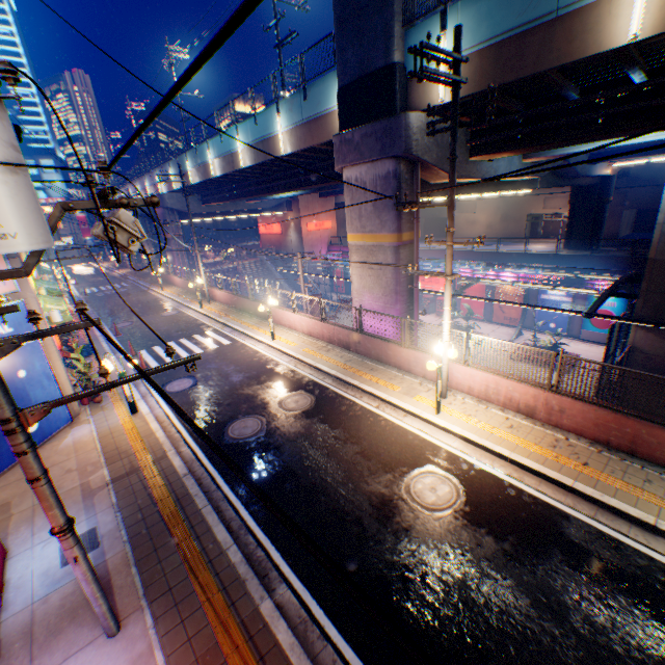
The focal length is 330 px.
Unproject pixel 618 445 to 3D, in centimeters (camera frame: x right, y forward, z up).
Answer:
(712, 827, -280)

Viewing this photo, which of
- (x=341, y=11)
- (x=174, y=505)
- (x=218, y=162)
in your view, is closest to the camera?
(x=174, y=505)

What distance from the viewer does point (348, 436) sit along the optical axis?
10055 millimetres

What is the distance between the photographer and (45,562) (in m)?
6.79

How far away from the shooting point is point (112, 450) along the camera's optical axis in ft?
32.9

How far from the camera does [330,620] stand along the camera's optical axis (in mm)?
5602

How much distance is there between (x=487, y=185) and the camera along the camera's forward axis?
18797 mm

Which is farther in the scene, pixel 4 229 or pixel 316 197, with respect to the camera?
pixel 316 197

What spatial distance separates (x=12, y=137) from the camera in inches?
121

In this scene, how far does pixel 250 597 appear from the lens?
5844 millimetres

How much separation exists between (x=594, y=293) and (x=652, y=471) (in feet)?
44.8

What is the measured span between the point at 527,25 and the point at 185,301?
26.4m

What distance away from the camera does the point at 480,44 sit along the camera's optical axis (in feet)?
33.0

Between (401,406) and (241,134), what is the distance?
792 inches

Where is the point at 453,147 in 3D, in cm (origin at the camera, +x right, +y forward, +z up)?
(313, 859, 479)

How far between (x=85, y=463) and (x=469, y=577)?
10.2 metres

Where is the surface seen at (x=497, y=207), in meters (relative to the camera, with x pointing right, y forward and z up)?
(24.67, 49.81, 18.76)

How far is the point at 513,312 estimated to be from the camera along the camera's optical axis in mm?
31875

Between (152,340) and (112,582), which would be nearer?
(112,582)

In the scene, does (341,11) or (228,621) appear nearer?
(228,621)

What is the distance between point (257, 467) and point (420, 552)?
466cm

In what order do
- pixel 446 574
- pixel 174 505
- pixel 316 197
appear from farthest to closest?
pixel 316 197
pixel 174 505
pixel 446 574

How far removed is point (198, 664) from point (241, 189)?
3171 cm
